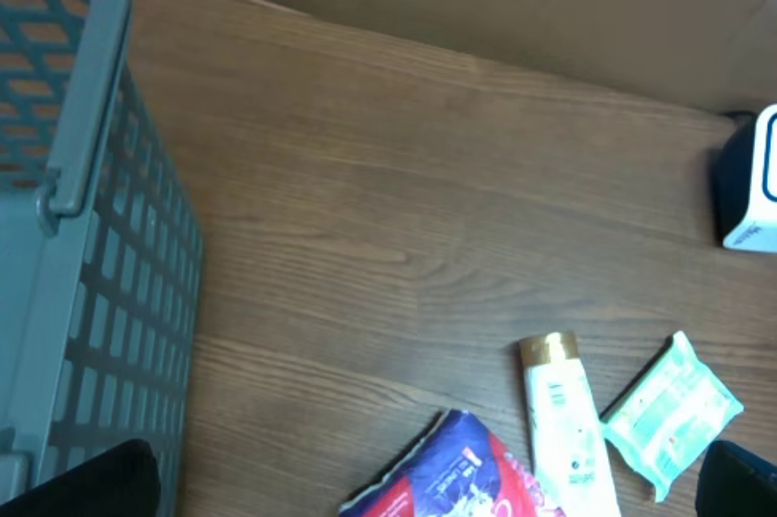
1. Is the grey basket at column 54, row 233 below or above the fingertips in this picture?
Above
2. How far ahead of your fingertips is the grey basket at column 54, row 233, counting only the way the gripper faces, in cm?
Around 12.5 cm
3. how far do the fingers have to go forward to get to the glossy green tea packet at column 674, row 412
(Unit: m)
Around 0.286 m
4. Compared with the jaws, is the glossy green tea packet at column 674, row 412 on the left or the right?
Right
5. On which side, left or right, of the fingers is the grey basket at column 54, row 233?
Left
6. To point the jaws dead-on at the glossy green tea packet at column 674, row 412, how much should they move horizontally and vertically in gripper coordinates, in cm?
Right 22.3 cm, down 22.4 cm
